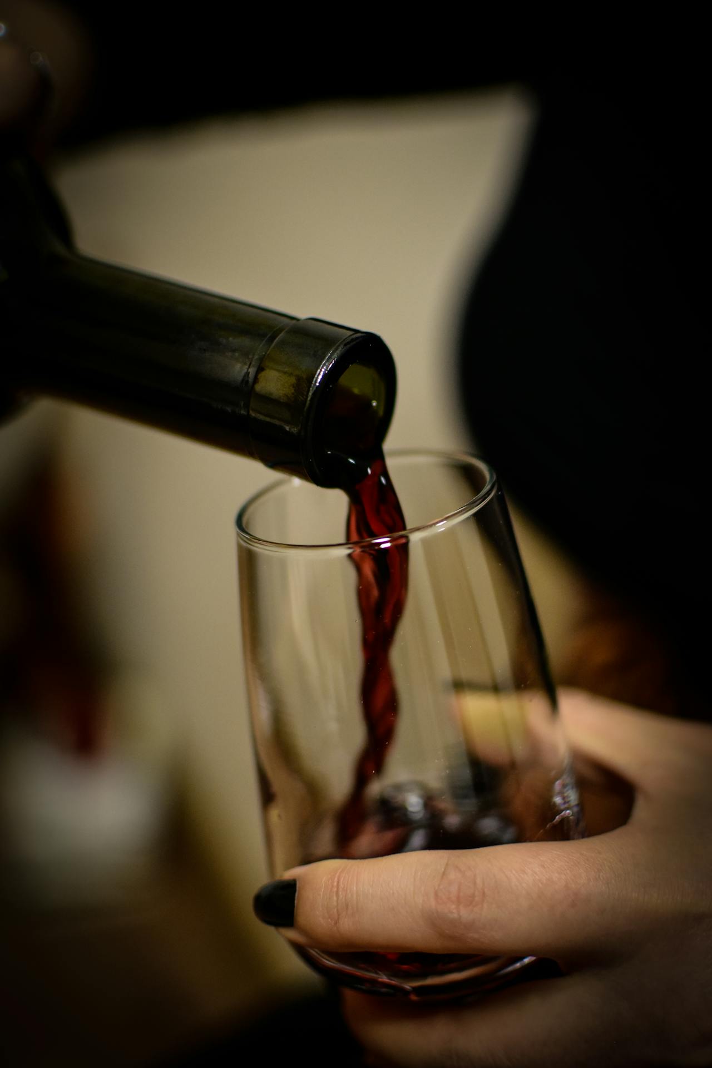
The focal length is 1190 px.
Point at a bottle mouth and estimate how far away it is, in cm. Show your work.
Pixel: (349, 408)
Edge pixels: (321, 485), (376, 334)
Apparent span = √((376 − 321)² + (485 − 334)²) = 161 px
True span ≈ 3.0 cm
Distance from the camera = focal length × true span ÷ apparent span = 1190 × 3.0 ÷ 161 = 22.2 cm
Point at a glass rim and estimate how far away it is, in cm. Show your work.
Pixel: (382, 538)
Edge pixels: (237, 534), (495, 483)
Apparent span = √((495 − 237)² + (534 − 483)²) = 263 px
True span ≈ 5.3 cm
Distance from the camera = focal length × true span ÷ apparent span = 1190 × 5.3 ÷ 263 = 24.0 cm
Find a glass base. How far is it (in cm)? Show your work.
Pixel: (415, 972)
Edge pixels: (296, 950), (530, 963)
Apparent span = √((530 − 296)² + (963 − 950)²) = 234 px
True span ≈ 4.8 cm
Distance from the camera = focal length × true span ÷ apparent span = 1190 × 4.8 ÷ 234 = 24.4 cm
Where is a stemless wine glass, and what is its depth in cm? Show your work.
Pixel: (442, 687)
Edge pixels: (391, 456), (442, 994)
Apparent span = √((442 − 391)² + (994 − 456)²) = 540 px
True span ≈ 11.2 cm
Distance from the camera = focal length × true span ÷ apparent span = 1190 × 11.2 ÷ 540 = 24.7 cm
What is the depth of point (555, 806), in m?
0.252
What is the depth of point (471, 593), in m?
0.237
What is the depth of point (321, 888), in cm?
23.1
